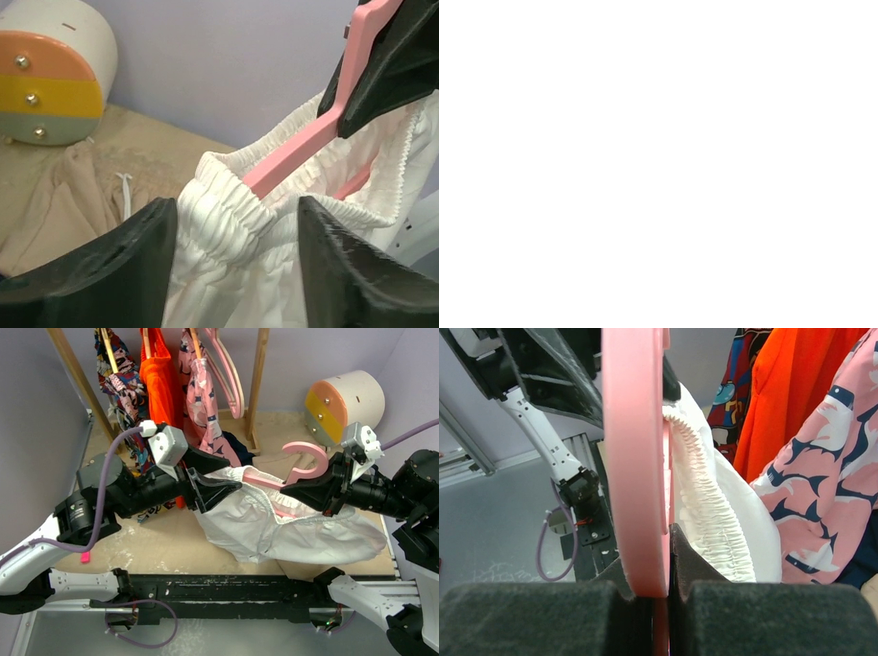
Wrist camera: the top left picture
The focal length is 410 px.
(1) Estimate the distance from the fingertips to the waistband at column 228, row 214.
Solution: 17 mm.
